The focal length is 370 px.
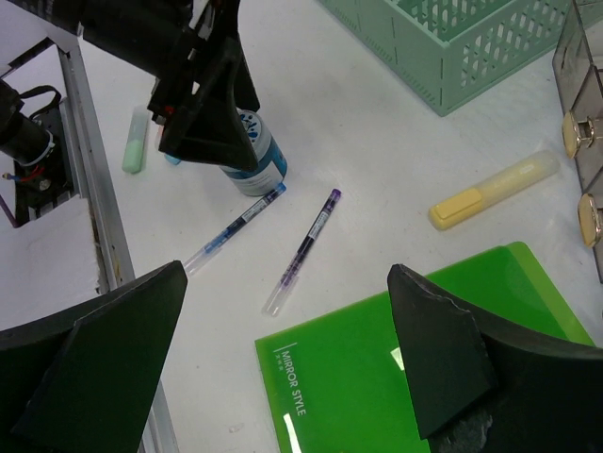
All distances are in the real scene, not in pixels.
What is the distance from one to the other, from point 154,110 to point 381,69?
0.281 metres

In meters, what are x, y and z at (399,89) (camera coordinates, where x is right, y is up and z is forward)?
(0.111, 0.163, 0.419)

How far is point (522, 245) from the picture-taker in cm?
30.9

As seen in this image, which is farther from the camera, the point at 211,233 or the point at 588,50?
the point at 211,233

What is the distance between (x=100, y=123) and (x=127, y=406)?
0.577 m

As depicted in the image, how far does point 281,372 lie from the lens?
0.318 metres

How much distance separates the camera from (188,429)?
0.329m

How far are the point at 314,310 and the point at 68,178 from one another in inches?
16.81

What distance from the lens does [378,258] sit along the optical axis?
0.343 metres

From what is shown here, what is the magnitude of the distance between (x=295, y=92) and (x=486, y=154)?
9.49 inches

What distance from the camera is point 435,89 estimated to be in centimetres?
36.5

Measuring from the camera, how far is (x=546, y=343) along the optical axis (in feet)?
0.245

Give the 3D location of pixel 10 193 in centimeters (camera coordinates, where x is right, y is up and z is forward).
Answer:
(-45.1, 5.9, 56.6)

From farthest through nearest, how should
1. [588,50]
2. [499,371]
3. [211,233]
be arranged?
1. [211,233]
2. [588,50]
3. [499,371]

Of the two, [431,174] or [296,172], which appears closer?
[431,174]

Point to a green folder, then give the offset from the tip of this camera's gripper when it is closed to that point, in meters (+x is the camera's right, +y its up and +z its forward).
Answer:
[396, 377], offset (0.082, -0.099, 0.143)

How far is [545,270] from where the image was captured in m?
0.296

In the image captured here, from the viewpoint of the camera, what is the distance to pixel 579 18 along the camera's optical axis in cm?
31.4
